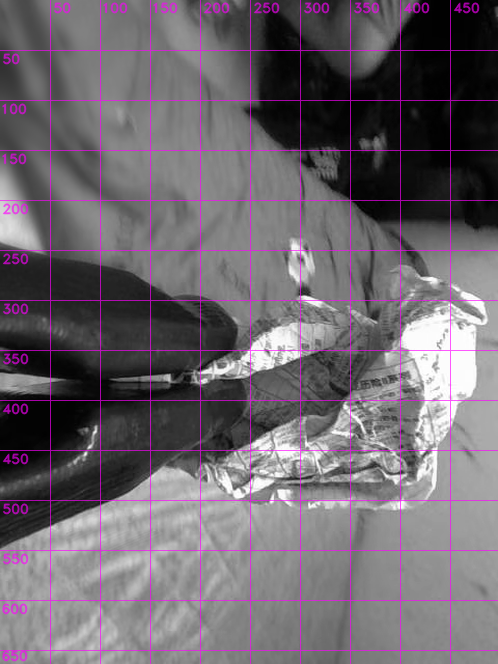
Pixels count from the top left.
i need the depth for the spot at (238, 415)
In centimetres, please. 9.7
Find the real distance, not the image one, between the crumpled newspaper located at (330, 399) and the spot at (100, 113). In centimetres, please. 38.3
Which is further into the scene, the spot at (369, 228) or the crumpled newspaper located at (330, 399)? spot at (369, 228)
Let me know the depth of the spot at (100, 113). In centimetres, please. 38.3
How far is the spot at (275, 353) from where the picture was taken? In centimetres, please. 9.7
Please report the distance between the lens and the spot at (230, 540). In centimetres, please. 80.1
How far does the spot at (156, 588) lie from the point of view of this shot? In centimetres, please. 65.0
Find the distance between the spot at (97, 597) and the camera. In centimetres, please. 55.8
